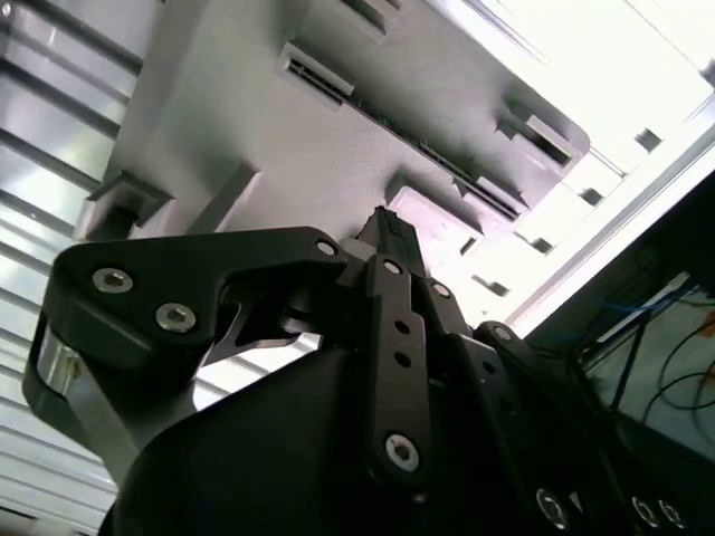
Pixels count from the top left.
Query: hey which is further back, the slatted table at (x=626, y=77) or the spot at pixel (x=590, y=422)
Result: The slatted table at (x=626, y=77).
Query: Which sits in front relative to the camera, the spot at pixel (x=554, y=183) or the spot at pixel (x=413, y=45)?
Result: The spot at pixel (x=413, y=45).
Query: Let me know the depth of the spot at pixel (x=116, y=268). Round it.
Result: Around 0.08 m.
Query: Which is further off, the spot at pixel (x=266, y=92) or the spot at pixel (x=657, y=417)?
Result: The spot at pixel (x=657, y=417).
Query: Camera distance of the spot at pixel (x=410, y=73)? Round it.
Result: Around 0.22 m.
